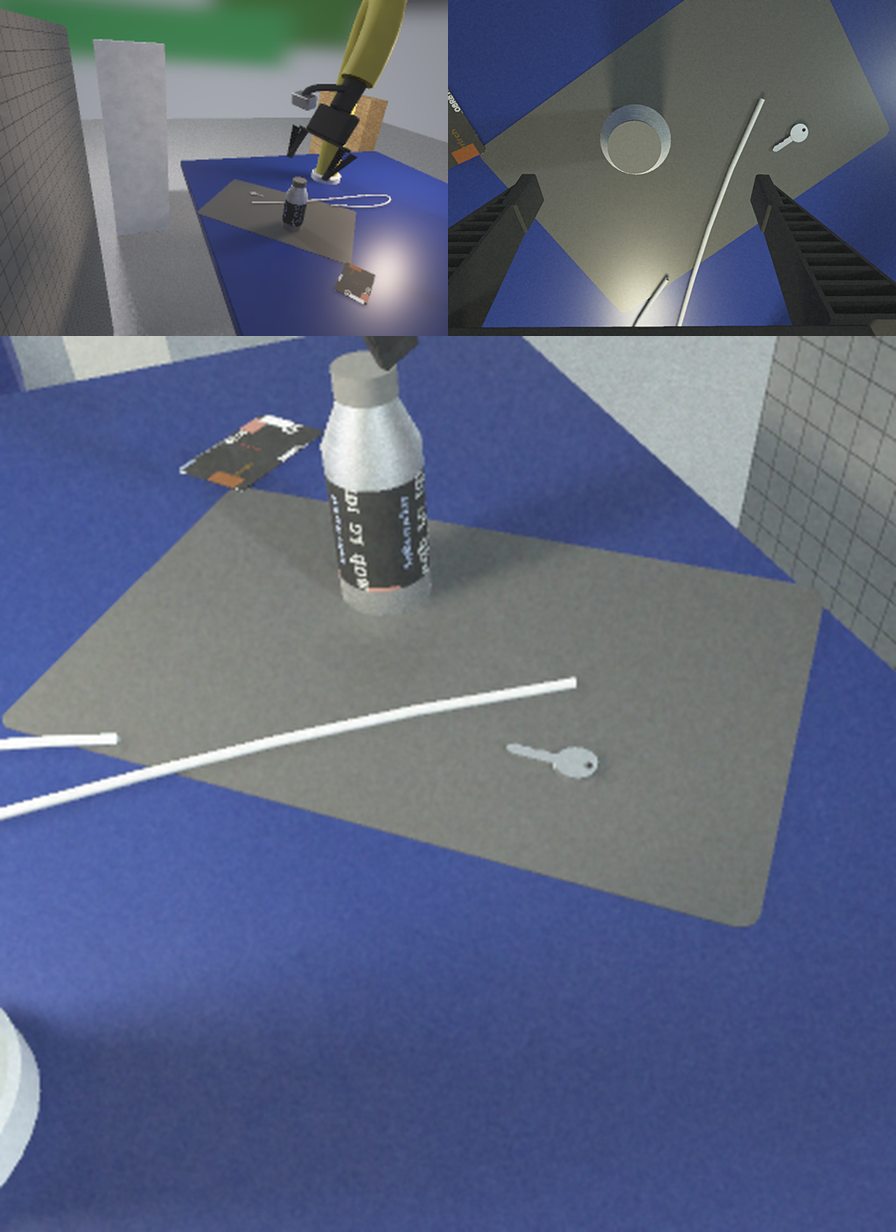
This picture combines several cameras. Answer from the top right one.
| point (864, 218) vs the bottle located at (635, 139) depth delta (cm) | 16.7 |
| the key located at (793, 136) observed depth (cm) | 29.0 |
| 3D distance between the key located at (793, 136) and the bottle located at (635, 139) (cm) | 19.7 |
| point (525, 17) z distance from camera (cm) | 24.5 |
| distance from camera to point (464, 48) (cm) | 24.5 |
